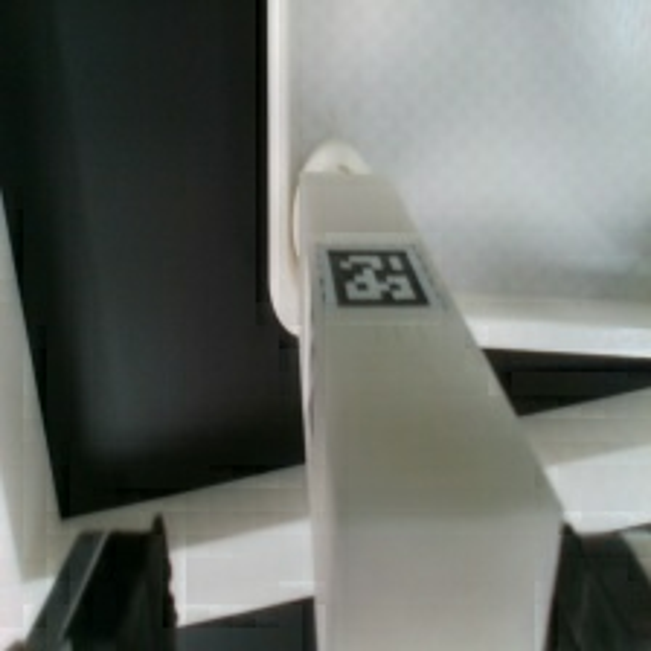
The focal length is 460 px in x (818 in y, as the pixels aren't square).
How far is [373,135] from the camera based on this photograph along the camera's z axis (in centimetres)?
19.6

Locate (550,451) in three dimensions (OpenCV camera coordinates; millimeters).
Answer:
(95, 32, 199)

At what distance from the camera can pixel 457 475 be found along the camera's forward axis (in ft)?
0.213

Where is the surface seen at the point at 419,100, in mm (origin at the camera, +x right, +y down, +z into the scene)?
(38, -53, 195)

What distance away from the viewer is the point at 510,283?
207mm

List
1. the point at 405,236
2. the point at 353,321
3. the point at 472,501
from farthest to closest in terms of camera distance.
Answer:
1. the point at 405,236
2. the point at 353,321
3. the point at 472,501

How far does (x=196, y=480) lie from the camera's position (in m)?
0.221

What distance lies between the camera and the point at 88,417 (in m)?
0.215

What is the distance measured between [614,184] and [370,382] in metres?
0.174

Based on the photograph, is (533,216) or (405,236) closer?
(405,236)

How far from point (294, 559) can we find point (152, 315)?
3.50 inches

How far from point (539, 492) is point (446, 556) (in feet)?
0.047

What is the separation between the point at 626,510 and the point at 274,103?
0.172 metres

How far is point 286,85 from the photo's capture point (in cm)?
16.8

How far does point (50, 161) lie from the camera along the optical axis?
197 millimetres

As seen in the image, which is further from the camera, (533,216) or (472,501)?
(533,216)

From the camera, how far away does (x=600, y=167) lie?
20.0 cm

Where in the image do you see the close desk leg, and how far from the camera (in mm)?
[408, 437], 70 mm
